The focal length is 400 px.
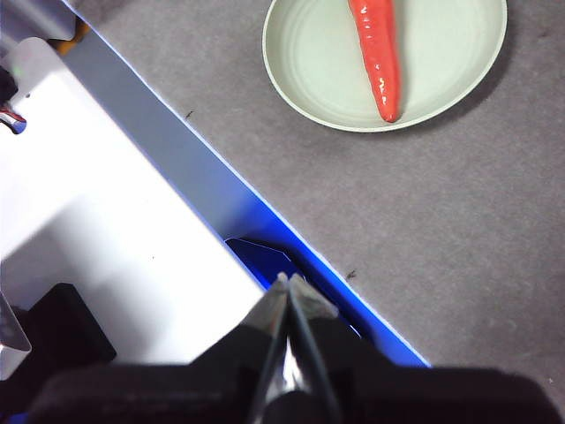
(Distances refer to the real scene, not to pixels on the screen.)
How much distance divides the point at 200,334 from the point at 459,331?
0.667 feet

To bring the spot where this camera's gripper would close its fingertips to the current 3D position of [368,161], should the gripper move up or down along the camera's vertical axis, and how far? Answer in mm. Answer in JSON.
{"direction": "up", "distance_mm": 67}

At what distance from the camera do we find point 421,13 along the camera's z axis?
35.1 centimetres

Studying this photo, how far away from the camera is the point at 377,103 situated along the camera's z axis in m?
0.323

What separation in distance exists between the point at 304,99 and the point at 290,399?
0.299 meters

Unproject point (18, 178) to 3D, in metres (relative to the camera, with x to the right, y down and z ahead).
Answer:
(-0.286, -0.034, 0.422)

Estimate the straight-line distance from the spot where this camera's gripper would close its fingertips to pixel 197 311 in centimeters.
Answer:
23.1

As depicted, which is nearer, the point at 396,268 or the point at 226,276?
the point at 396,268

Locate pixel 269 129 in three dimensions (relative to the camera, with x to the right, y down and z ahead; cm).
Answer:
(-1.8, -7.4, 36.1)

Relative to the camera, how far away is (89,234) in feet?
1.261

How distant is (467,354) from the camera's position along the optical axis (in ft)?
0.913

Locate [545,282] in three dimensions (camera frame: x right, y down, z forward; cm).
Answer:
(17.7, 5.0, 27.8)

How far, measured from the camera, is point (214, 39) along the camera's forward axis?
401 millimetres

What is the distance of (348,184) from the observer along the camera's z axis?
0.330m

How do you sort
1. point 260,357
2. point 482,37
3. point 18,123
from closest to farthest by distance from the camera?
point 260,357 < point 482,37 < point 18,123

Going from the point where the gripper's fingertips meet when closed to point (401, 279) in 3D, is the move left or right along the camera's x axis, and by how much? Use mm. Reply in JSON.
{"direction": "right", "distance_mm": 84}

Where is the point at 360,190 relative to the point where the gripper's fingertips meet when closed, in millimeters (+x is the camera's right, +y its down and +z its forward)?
(59, -43, 193)

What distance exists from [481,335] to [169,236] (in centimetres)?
26.5

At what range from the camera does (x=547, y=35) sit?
324mm

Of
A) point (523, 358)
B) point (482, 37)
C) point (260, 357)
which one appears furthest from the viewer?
point (482, 37)

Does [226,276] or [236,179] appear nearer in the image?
[226,276]

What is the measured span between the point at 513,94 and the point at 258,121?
21.2 centimetres

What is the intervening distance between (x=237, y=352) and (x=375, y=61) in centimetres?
29.4

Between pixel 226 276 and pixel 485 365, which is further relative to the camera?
pixel 226 276

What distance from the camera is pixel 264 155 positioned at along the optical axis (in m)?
0.356

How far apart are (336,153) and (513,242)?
150mm

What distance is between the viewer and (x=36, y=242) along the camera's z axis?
1.304 ft
